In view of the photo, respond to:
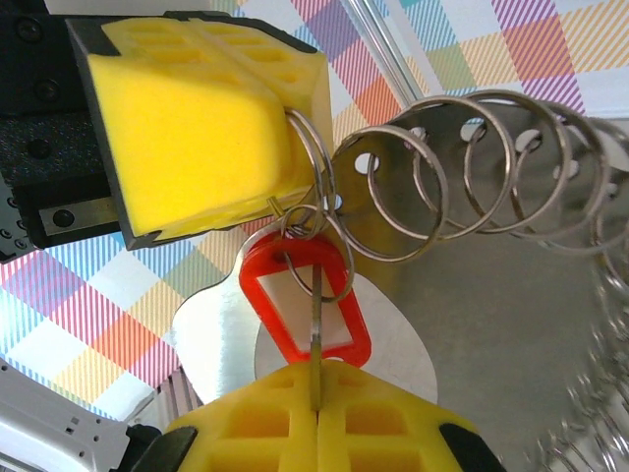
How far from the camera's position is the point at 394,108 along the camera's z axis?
0.845 meters

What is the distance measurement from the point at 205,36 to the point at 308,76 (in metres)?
0.032

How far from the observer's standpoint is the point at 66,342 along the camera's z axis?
677 millimetres

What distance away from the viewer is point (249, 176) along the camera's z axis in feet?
0.215

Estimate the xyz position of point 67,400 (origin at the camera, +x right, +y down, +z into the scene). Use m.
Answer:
(-0.255, 0.172, 0.402)

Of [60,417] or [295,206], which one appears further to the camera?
[60,417]

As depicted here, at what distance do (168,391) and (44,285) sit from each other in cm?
29.1

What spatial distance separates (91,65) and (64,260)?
2.267 feet

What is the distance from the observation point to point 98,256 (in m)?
0.665

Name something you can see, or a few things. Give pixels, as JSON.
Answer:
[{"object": "tiny red-headed silver key", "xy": [310, 306]}, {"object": "large thin grey metal keyring", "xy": [443, 185]}]

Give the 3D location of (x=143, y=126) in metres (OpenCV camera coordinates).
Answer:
(-0.029, -0.019, 0.067)

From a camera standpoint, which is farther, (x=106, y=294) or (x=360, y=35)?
(x=360, y=35)

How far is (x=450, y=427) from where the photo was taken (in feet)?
0.205

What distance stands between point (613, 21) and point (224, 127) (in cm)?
60.4

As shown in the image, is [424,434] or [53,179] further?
[53,179]

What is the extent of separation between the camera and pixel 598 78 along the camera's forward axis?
0.523 metres

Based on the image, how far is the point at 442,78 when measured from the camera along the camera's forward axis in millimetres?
747

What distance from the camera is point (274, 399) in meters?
0.073
